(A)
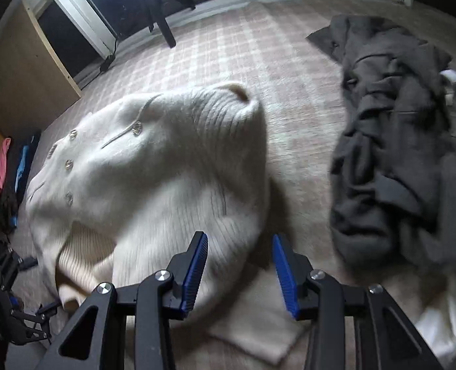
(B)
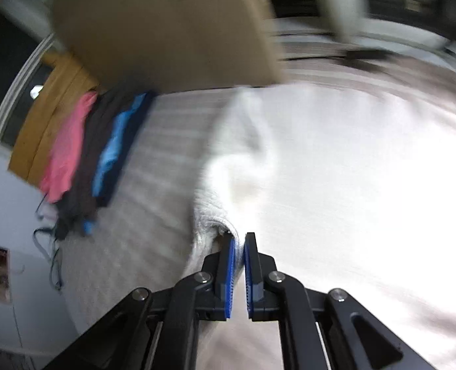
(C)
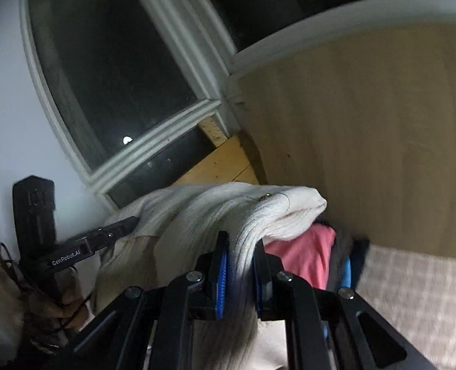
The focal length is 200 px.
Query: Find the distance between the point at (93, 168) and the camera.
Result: 434 millimeters
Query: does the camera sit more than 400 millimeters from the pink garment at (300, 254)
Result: No
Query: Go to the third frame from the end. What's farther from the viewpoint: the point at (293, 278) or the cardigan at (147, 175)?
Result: The cardigan at (147, 175)
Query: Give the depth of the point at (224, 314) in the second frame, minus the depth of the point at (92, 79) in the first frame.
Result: -395 millimeters
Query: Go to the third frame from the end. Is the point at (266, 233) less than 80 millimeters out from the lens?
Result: No
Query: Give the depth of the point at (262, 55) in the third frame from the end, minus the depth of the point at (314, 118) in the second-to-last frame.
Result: 68 millimeters
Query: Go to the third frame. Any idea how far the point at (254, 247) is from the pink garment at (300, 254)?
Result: 236 millimeters
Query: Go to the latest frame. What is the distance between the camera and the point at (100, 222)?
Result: 421 millimeters
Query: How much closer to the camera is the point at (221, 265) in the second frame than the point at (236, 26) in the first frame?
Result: 239 millimeters
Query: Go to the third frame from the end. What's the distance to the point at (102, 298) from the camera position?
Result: 58 millimeters
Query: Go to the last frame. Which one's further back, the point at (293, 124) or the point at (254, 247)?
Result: The point at (293, 124)
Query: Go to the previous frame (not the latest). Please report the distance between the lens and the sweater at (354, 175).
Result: 153 millimeters
